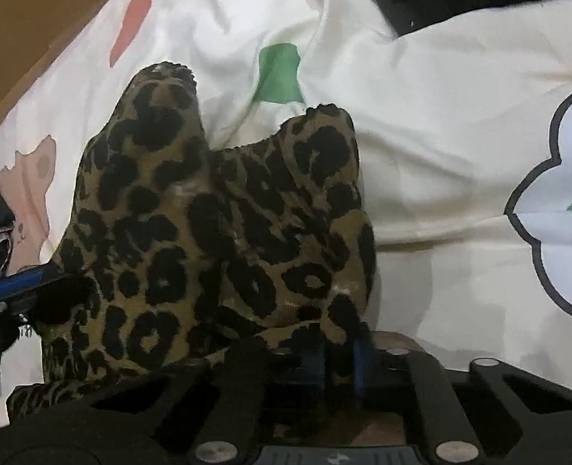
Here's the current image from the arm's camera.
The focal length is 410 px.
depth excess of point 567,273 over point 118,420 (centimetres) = 7.9
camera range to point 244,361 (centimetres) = 9.4
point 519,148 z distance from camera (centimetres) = 16.0
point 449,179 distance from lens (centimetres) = 17.3
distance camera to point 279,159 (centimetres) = 15.5
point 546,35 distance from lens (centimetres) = 16.0
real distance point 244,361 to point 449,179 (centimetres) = 12.7
